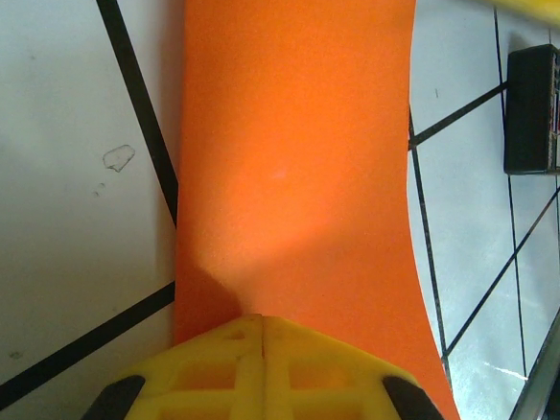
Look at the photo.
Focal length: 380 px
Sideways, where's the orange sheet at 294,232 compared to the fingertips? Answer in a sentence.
The side-to-side move that centers the gripper on the orange sheet at 294,232 is 1.0 centimeters right.
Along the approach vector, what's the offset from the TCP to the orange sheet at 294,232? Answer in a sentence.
The along-axis distance from the fingertips to the orange sheet at 294,232 works out to 1.8 centimeters.
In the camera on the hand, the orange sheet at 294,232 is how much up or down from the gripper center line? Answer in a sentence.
The TCP, moving up or down in the tool frame to center on the orange sheet at 294,232, needs to go 1.9 centimeters up.
